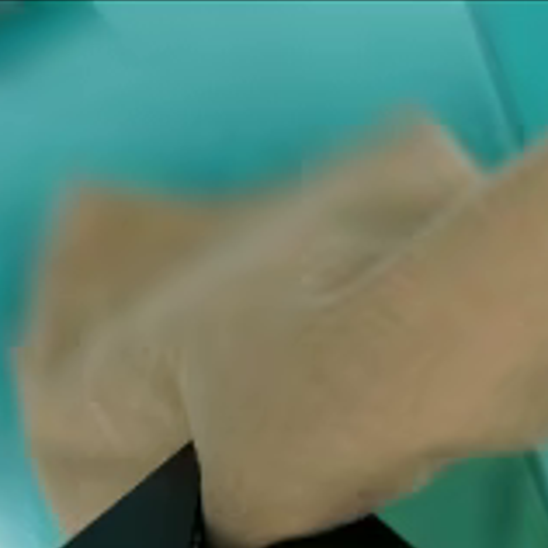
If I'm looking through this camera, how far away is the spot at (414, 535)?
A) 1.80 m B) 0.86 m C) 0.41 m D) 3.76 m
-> C
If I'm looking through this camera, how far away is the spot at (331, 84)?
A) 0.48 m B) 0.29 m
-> A
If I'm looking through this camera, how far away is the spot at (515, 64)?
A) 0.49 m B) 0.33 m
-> A
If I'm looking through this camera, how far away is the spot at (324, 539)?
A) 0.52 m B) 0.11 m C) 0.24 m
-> B
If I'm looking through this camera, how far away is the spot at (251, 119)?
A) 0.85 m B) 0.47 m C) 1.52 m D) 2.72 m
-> B
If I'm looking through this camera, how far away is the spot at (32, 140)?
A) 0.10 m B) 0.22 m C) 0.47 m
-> C
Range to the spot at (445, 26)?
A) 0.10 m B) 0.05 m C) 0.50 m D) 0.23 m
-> C
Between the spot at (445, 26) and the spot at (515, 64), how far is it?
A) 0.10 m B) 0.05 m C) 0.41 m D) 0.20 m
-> B
